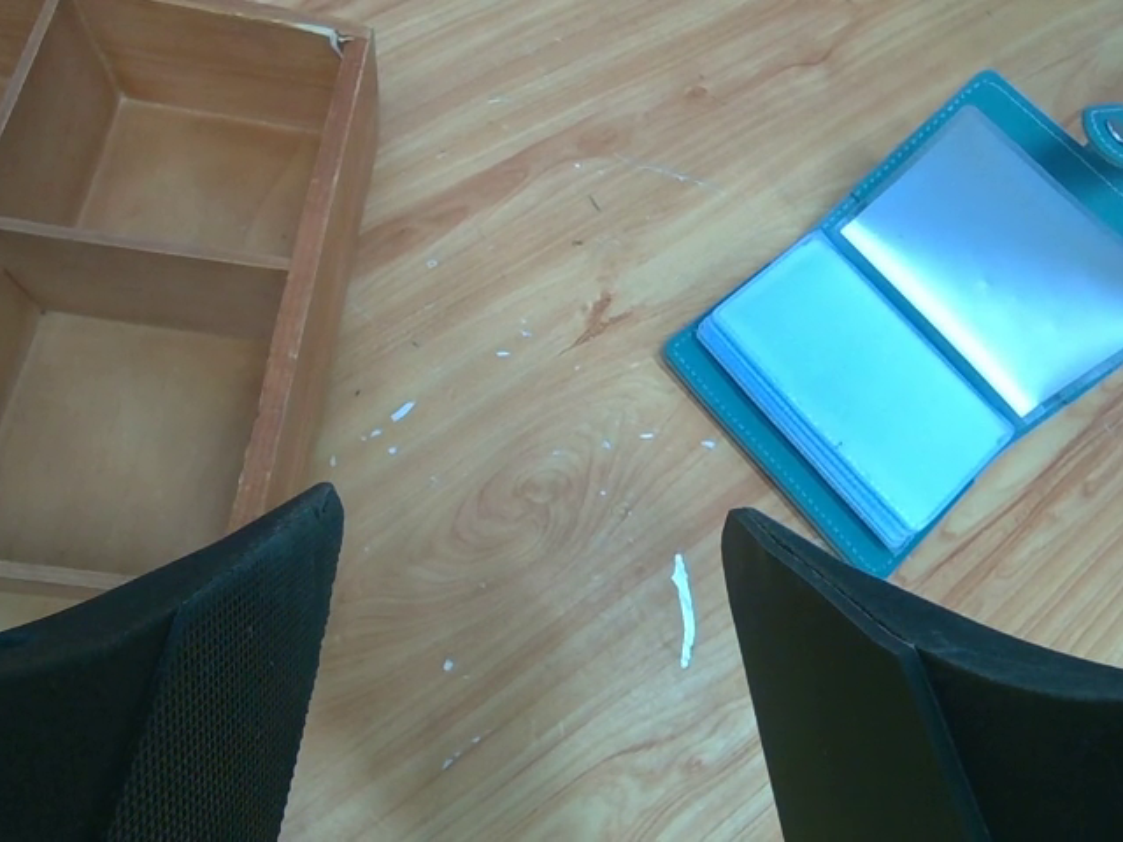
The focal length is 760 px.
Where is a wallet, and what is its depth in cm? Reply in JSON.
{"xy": [990, 276], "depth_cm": 24.7}
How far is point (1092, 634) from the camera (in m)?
0.249
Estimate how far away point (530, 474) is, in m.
0.239
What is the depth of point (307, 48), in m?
0.228
